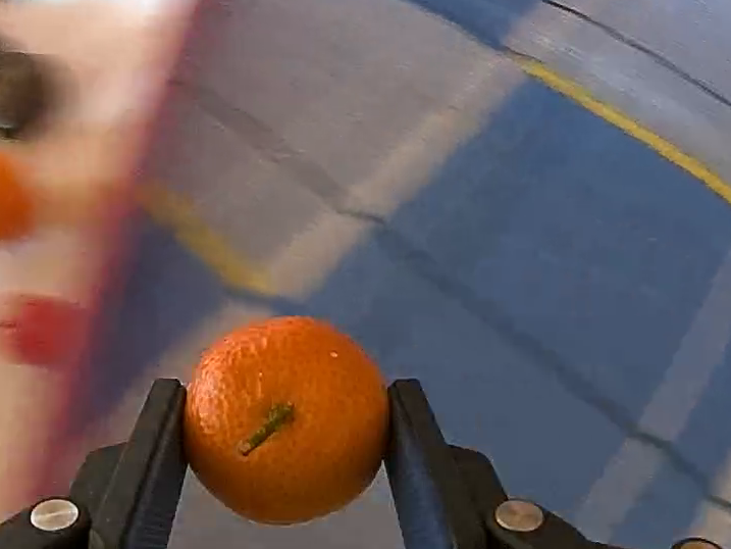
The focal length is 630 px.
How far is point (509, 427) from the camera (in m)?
0.185
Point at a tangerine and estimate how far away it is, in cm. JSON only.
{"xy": [283, 401], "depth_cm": 10.2}
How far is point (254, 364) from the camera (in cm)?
10.6
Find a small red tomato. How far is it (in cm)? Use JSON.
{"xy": [34, 328], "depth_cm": 20.3}
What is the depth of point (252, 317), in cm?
21.8
